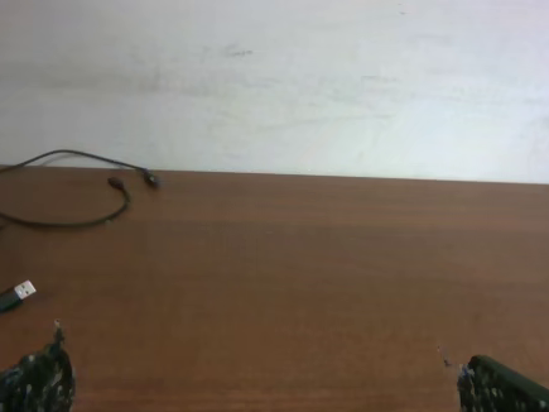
| L/R offset to the silver plug at 23,290 | 216 mm left |
